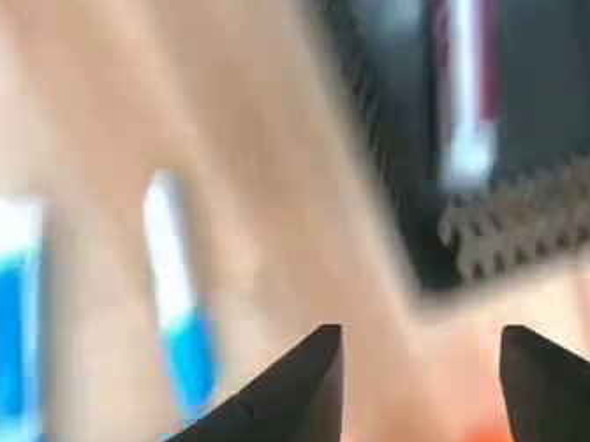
Am I, at my fingertips, closer than 8 inches to the black bin at pixel column 576, row 85?
=> Yes.
